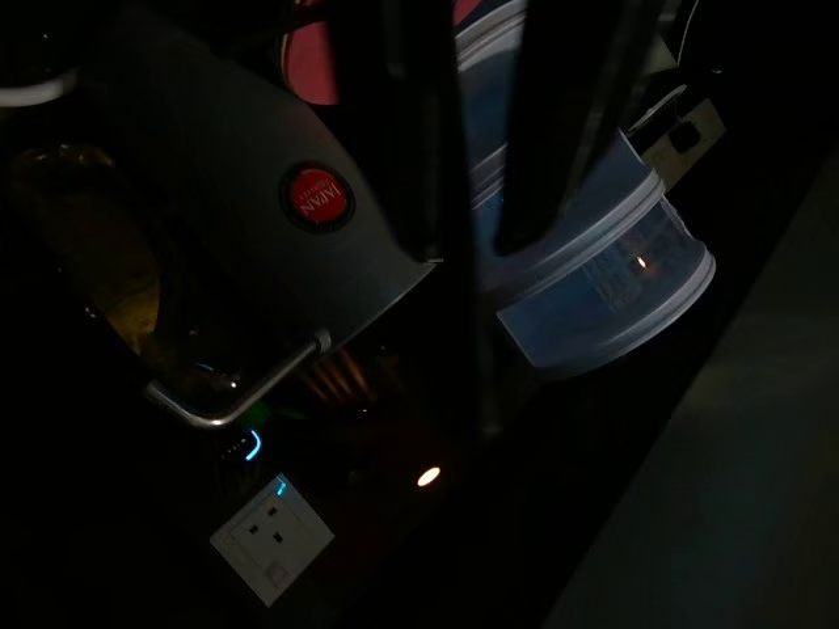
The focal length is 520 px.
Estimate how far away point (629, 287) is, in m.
0.49
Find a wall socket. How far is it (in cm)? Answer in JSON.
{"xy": [275, 536], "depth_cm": 46.6}
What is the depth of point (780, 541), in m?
0.46
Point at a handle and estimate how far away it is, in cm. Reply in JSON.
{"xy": [319, 343], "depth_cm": 32.5}
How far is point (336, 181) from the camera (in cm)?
33.3
